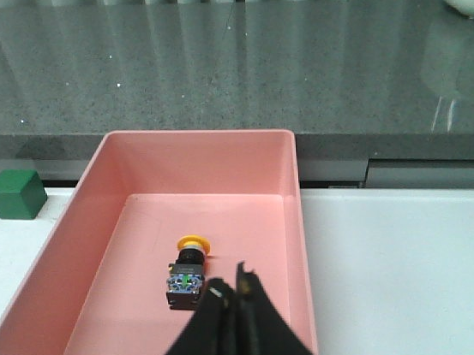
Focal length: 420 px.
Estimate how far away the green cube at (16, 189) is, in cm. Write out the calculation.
Physical span ≈ 6.6 cm
Edges: (15, 218), (17, 169)
Apparent span = √((17 - 15)² + (218 - 169)²) = 49 px
Depth = focal length · physical span / apparent span = 420 · 6.6 / 49 = 56.6 cm
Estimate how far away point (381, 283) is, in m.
0.47
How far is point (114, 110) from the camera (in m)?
0.61
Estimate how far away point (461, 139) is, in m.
0.53
